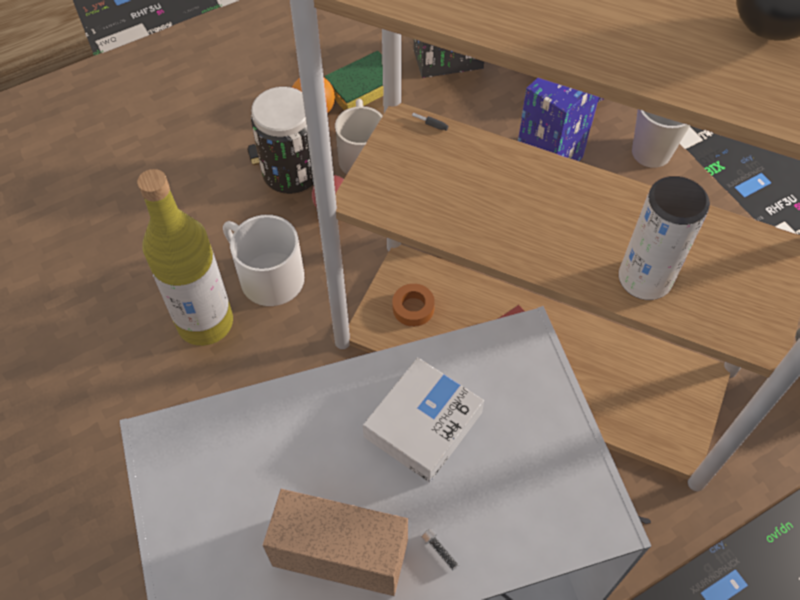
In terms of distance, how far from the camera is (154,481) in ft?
2.62

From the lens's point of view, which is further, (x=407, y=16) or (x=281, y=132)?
(x=281, y=132)

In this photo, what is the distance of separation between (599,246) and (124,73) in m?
0.89

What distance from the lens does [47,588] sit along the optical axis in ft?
3.40

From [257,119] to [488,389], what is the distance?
56.6 centimetres

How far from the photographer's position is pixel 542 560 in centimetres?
76.3

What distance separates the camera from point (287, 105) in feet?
4.04

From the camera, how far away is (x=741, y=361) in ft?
2.81

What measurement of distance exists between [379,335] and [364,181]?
28.4 cm

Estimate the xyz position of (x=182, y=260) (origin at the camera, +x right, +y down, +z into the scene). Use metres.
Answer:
(-0.249, -0.045, 1.036)

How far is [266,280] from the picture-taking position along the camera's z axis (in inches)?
46.25

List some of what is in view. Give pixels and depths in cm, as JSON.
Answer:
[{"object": "jar", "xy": [282, 140], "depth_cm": 122.3}, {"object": "plug", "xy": [432, 122], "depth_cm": 99.7}]

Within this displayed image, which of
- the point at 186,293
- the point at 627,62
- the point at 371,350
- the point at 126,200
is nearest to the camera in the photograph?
the point at 627,62

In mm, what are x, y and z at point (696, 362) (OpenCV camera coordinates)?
(383, 81, 1169)

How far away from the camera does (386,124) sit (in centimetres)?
100.6

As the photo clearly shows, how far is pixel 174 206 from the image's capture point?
1.00 m

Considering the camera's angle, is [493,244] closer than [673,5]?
No

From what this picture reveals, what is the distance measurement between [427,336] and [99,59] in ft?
2.42
